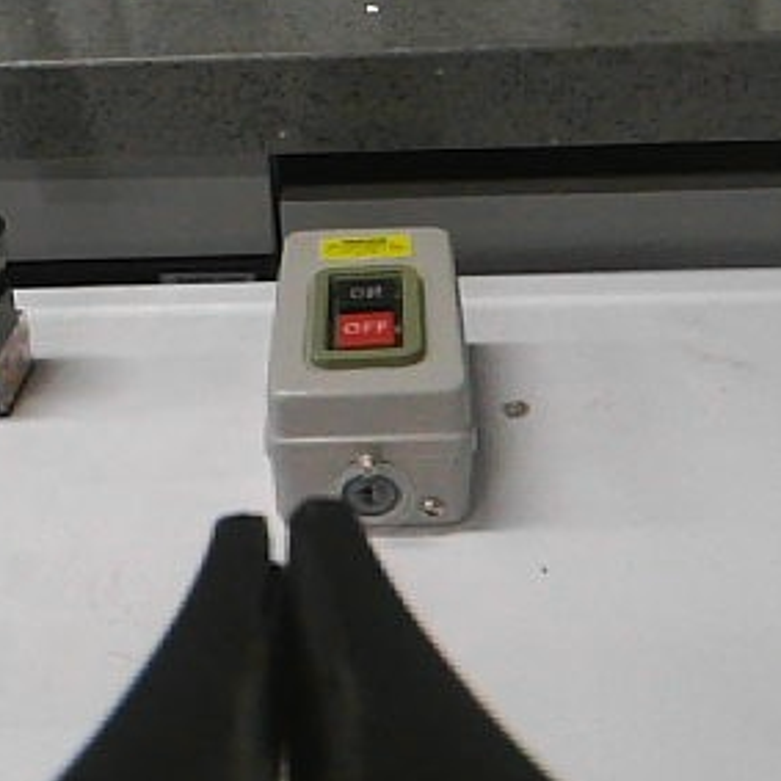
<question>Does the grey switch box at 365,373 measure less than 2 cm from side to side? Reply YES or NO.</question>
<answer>NO</answer>
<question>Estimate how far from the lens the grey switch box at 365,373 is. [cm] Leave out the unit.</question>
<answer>38.0</answer>
